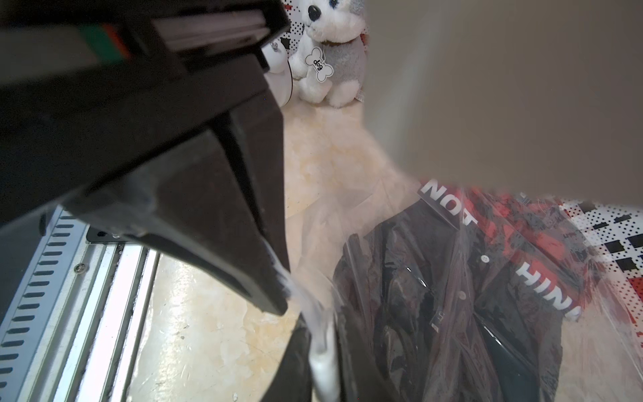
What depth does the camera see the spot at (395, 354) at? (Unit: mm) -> About 269 mm from the camera.
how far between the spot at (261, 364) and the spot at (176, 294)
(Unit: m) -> Around 0.135 m, point to point.
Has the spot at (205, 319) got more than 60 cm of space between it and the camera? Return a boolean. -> false
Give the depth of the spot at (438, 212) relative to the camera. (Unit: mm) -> Around 386 mm.
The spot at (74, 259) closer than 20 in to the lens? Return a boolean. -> true
